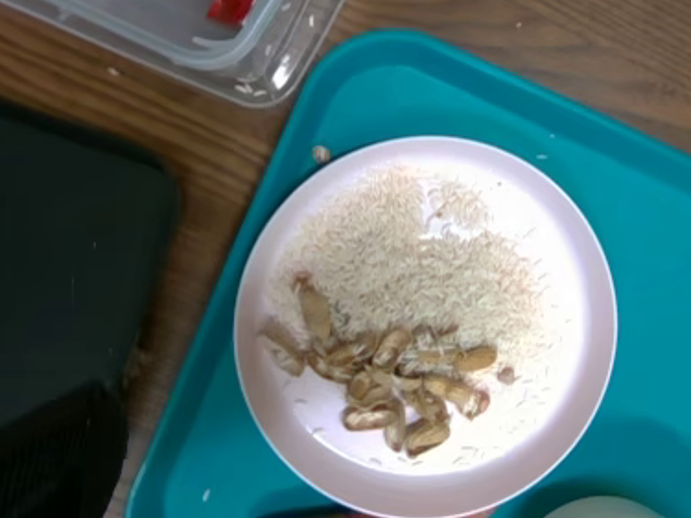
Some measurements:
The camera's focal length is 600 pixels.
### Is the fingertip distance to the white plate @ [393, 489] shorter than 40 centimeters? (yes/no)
Yes

